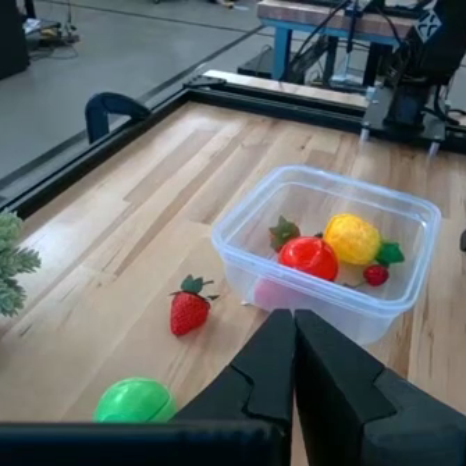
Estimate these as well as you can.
Only counting the approach direction, the red tomato at (306, 255) is forward of the fingertip plane by 10.7 inches.
Only counting the approach direction, the strawberry at (189, 312) is forward of the fingertip plane by 9.1 inches.
Only counting the approach direction, the small red berry at (374, 271) is forward of the fingertip plane by 11.7 inches.
In the left-right direction, the small red berry at (374, 271) is displaced from the claw by 3.8 inches right.
The lateral offset of the strawberry at (189, 312) from the gripper fingertips is 2.7 inches left.
Compared with the jaws, the red tomato at (306, 255) is off to the right.
